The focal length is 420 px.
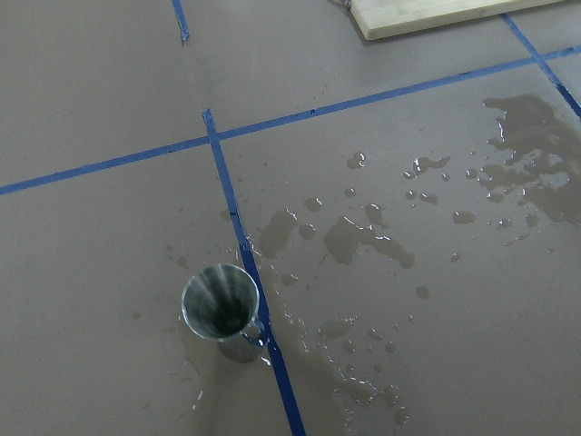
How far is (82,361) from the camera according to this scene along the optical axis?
0.355 metres

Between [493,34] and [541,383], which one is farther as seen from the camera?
[493,34]

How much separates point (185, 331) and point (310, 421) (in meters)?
0.128

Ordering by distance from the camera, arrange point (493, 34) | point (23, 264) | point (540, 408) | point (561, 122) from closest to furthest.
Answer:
point (540, 408), point (23, 264), point (561, 122), point (493, 34)

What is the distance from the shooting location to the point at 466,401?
1.120 feet

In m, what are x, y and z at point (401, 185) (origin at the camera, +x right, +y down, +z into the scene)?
(0.113, -0.035, 0.430)

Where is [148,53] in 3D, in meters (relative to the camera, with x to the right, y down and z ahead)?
(-0.173, -0.203, 0.512)

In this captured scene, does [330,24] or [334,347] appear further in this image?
[330,24]

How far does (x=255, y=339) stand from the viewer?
1.188 feet

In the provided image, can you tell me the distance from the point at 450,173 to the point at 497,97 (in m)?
0.123

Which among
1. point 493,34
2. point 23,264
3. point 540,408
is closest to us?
point 540,408

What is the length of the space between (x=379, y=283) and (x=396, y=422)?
11.4 cm

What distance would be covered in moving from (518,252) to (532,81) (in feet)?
0.736

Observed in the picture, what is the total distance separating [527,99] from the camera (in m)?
0.479

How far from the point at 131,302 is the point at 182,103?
230 millimetres

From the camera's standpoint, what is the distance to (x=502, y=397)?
1.123 feet

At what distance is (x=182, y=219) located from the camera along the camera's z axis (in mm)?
414

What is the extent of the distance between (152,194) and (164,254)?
0.223ft

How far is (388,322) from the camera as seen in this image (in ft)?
1.213

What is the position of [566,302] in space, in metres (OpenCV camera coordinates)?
(0.246, 0.073, 0.377)

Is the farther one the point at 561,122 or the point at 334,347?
the point at 561,122

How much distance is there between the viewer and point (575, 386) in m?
0.346

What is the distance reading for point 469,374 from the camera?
35.0cm
